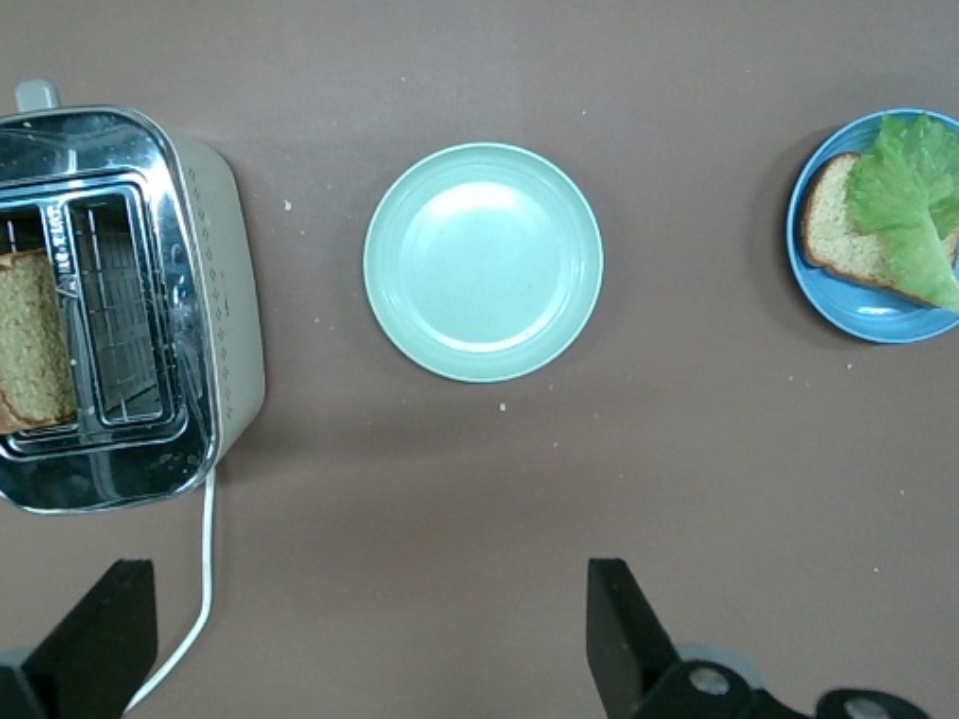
Input: Suppose the picture is rotated 270 degrees clockwise. Is the toaster then in the bottom or top half? Return JSON.
Output: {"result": "bottom"}
Input: I want to add a text label beside the toaster on its side facing the gripper. Should it go to the right or left of the toaster? Return JSON.
Output: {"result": "right"}
